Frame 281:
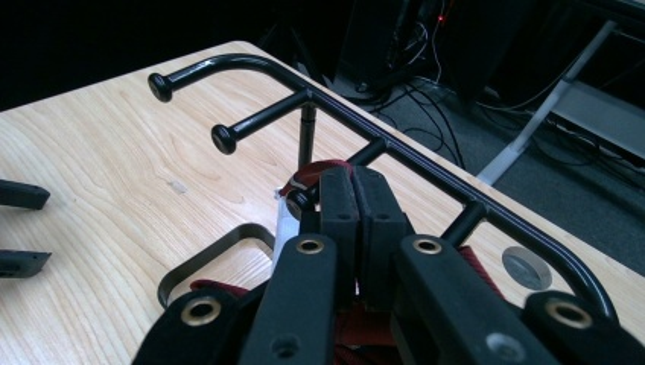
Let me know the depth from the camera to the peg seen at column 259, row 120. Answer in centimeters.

13.8

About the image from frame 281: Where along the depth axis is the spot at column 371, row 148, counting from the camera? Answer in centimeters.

13.2

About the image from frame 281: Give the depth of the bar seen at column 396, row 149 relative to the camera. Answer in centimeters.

13.4

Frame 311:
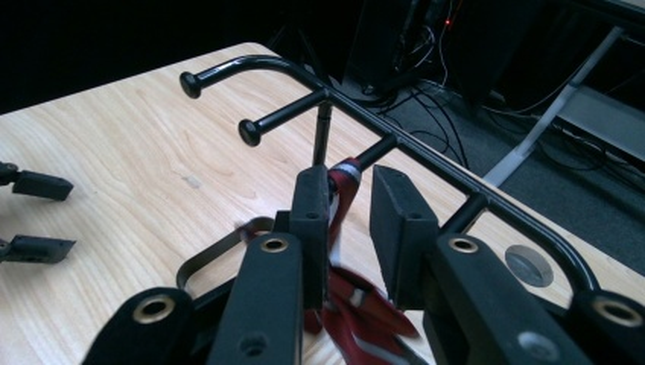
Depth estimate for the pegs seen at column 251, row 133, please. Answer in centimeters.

14.1

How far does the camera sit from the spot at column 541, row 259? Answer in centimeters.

35.5

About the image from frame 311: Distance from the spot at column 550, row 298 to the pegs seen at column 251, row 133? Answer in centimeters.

33.6

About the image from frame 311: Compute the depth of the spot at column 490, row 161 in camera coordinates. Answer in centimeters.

145.8

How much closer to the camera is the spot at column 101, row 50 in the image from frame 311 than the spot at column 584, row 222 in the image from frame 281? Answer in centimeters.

52.9

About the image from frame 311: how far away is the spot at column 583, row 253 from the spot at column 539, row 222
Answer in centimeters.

32.5

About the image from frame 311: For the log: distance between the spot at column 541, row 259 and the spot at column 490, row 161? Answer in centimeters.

122.9

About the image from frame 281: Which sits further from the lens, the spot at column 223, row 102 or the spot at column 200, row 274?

spot at column 223, row 102

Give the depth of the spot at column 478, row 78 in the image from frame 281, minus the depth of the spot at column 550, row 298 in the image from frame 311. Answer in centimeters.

112.9

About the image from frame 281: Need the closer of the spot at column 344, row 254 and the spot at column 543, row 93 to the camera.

spot at column 344, row 254

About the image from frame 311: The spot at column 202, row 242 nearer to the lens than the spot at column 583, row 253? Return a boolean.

true

